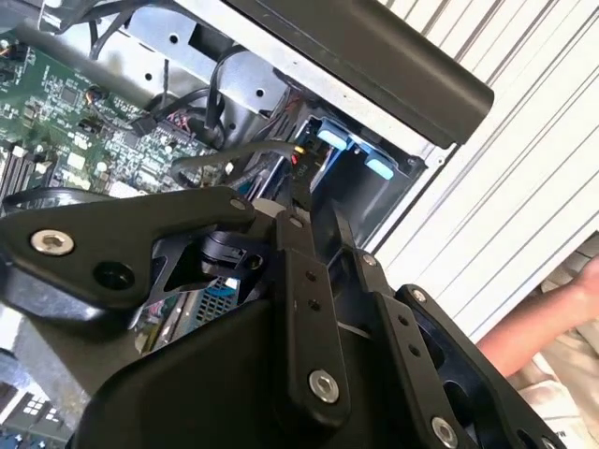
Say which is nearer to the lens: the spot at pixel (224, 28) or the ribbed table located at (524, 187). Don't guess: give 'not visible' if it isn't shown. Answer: The spot at pixel (224, 28)
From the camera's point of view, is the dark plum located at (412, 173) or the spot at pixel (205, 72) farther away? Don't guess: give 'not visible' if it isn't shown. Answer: not visible
